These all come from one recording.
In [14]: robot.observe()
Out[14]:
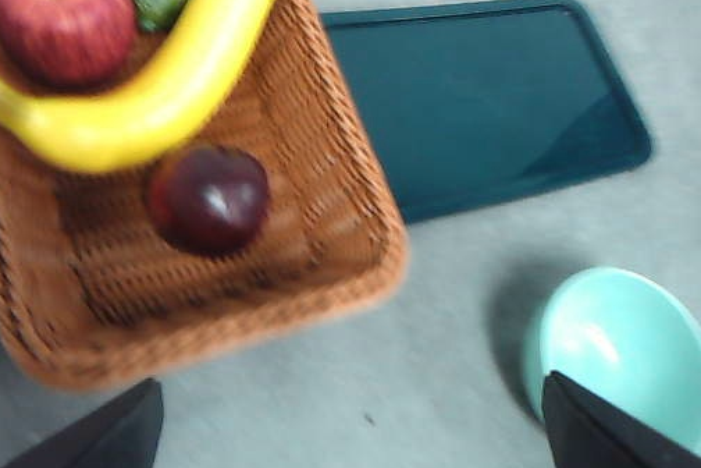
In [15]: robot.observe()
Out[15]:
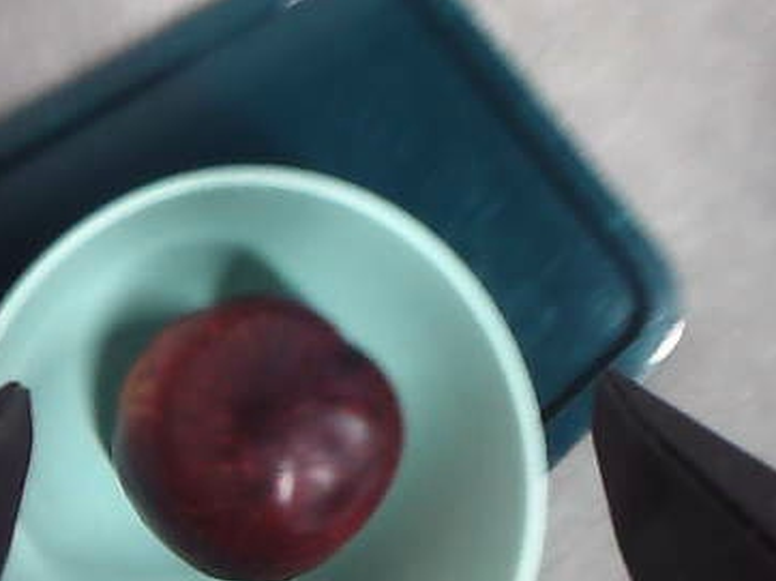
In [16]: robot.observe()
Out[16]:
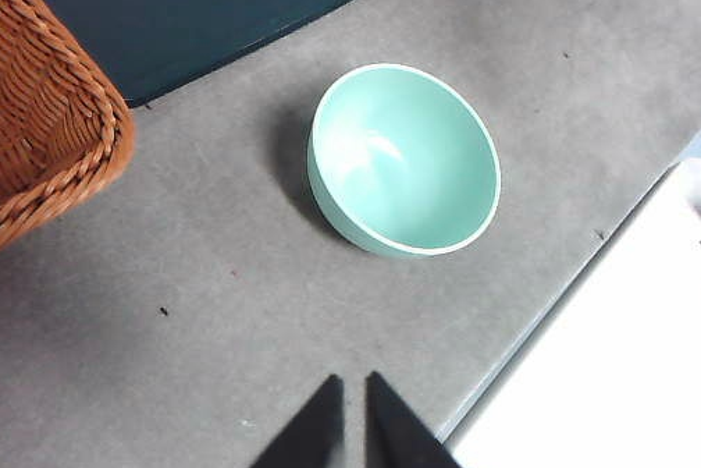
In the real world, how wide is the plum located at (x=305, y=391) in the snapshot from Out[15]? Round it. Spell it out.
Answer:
six centimetres
